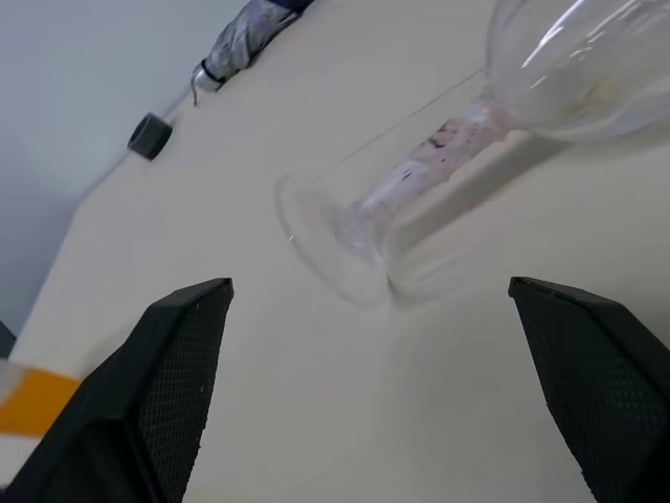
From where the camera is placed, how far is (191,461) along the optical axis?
73 millimetres

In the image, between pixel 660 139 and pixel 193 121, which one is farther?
pixel 193 121

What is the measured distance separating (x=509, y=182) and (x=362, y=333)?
9.3 cm

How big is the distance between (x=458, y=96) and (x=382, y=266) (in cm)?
10.1

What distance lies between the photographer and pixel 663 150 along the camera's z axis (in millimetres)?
139

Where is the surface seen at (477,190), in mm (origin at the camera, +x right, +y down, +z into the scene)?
(66, -27, 184)

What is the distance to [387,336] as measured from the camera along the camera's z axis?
18.4 centimetres

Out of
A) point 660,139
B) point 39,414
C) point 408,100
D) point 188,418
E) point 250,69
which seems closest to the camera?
point 188,418

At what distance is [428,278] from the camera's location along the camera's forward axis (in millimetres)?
182

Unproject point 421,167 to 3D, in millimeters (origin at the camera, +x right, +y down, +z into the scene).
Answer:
(35, -32, 158)

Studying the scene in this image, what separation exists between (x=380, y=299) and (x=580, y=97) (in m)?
0.112

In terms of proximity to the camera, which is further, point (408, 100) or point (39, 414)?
point (39, 414)

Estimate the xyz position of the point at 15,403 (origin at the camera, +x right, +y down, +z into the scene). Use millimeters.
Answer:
(-256, 125, 333)

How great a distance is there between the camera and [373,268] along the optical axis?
0.207m

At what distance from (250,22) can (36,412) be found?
442 millimetres

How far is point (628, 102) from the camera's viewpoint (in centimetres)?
13.2

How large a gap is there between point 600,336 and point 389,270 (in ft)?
0.430

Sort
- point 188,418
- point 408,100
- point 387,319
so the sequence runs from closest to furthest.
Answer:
point 188,418 < point 387,319 < point 408,100

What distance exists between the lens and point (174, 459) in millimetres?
66

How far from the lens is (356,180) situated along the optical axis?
0.818 feet

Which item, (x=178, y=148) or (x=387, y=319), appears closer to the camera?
(x=387, y=319)

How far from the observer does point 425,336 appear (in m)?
0.170
